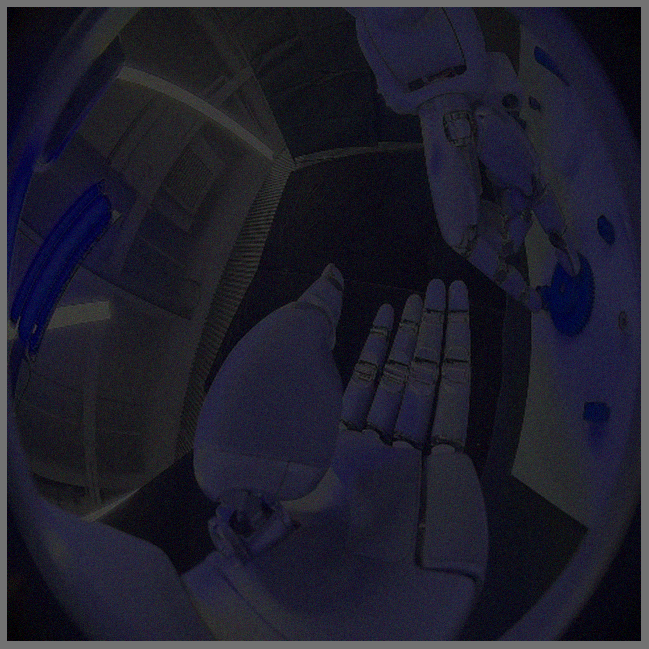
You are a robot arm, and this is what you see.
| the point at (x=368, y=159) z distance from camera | 1.005 metres |
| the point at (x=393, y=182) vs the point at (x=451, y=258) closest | The point at (x=451, y=258) |
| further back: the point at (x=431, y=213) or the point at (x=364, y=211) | The point at (x=364, y=211) |
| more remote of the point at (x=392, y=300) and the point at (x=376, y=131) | The point at (x=376, y=131) |
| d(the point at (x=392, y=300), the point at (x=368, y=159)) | 0.877 metres |
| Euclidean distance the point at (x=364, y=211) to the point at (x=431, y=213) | 0.350 metres |
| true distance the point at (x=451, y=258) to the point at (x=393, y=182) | 0.515 metres |
